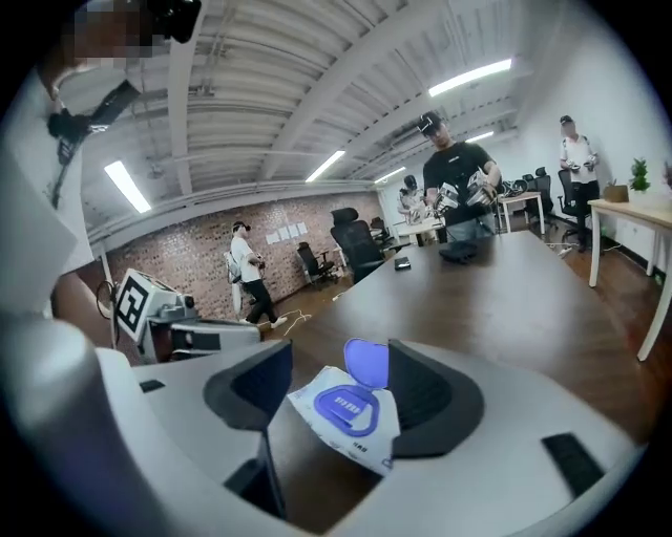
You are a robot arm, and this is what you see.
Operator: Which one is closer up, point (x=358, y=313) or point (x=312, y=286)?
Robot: point (x=358, y=313)
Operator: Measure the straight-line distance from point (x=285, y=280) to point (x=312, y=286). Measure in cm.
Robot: roughly 71 cm
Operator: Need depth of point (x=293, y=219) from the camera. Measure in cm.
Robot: roughly 408 cm
